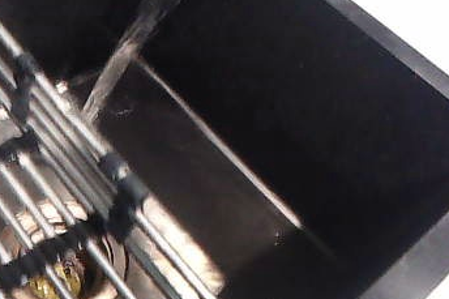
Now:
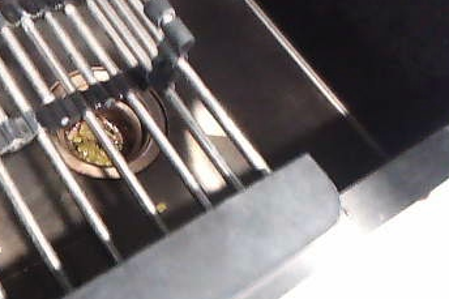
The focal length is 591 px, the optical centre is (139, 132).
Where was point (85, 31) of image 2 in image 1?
[40, 182]
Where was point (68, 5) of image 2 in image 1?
[22, 156]
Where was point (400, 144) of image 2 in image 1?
[356, 254]
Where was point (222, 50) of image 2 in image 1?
[175, 171]
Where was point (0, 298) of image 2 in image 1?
out of view
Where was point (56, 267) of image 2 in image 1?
out of view
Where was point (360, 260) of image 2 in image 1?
out of view
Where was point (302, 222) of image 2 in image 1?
out of view
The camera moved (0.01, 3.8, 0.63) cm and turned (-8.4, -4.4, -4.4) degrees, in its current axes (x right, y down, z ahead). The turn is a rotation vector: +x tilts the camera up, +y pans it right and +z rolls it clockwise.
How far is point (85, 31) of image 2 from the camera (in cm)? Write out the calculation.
Same point in image 1: (40, 182)
Lens distortion: small
Without the rotation = (40, 182) rotated by (8.4, 4.4, 4.4) degrees = (86, 89)
Parallax in y = 89 - 31 = 58 px
Pixels from centre = 89 - 132 = -43 px
Depth = (focal length * move down - pixels from centre * move ahead) / parallax = (591 * 3.8 - (-43) * 0.63) / 58 = (2245.8 - (-27.09)) / 58 = 2272.89 / 58 = 39.2 cm
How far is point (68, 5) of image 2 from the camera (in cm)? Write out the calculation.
Same point in image 1: (22, 156)
Lens distortion: small
Without the rotation = (22, 156) rotated by (8.4, 4.4, 4.4) degrees = (70, 62)
Parallax in y = 62 - 5 = 57 px
Pixels from centre = 62 - 132 = -70 px
Depth = (focal length * move down - pixels from centre * move ahead) / parallax = (591 * 3.8 - (-70) * 0.63) / 57 = (2245.8 - (-44.1)) / 57 = 2289.9 / 57 = 40.2 cm
